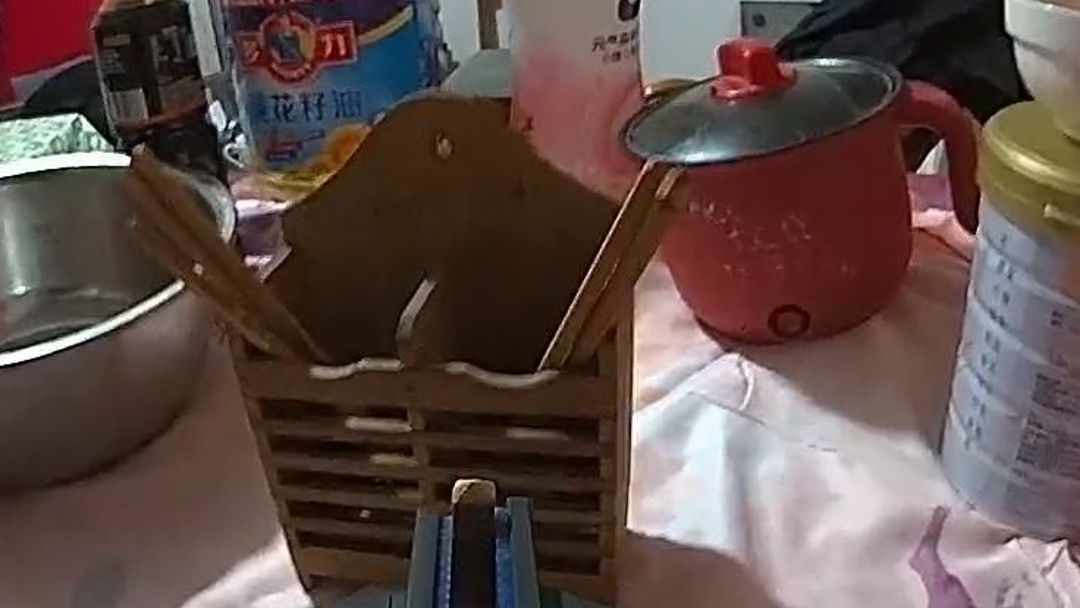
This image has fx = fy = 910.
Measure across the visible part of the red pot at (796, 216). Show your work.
Physical size ≈ 16.9 cm
Opposite edges: (763, 44), (772, 343)
Size in the image = sqrt((772 - 763)^2 + (343 - 44)^2) = 299 px
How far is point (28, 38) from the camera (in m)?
2.659
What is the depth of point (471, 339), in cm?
36.3
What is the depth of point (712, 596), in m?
0.356
